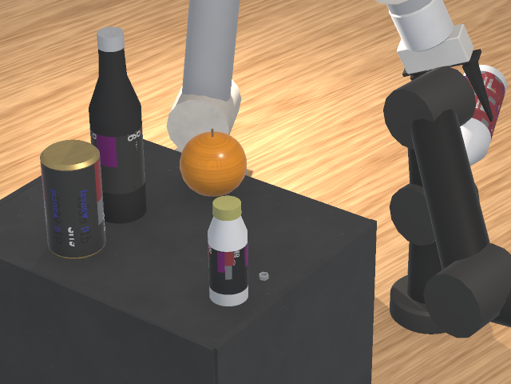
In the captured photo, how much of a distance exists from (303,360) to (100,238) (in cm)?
26.9

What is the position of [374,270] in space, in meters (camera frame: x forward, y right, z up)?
(1.855, 0.141, -0.094)

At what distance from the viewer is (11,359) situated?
183.2 centimetres

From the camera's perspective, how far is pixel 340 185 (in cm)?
237.9

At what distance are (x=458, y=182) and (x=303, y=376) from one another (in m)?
0.29

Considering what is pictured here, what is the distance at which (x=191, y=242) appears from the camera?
5.859 feet

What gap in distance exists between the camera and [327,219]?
5.994 ft

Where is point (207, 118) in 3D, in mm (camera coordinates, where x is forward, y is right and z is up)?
(2288, -71, 107)

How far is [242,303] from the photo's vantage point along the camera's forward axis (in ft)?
5.51

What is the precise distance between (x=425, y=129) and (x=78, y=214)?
44.3 centimetres

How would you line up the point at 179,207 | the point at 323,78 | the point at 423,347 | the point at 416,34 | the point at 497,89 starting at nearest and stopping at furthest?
the point at 179,207 < the point at 423,347 < the point at 416,34 < the point at 497,89 < the point at 323,78

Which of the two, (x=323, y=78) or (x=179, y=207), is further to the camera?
(x=323, y=78)

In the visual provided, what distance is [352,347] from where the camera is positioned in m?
1.87

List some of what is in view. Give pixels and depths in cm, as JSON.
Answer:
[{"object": "bottle", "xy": [117, 132], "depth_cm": 176.3}]

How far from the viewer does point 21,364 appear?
1.82 meters

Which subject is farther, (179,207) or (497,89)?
(497,89)

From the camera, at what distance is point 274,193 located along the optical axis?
6.171ft

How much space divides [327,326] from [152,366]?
9.10 inches
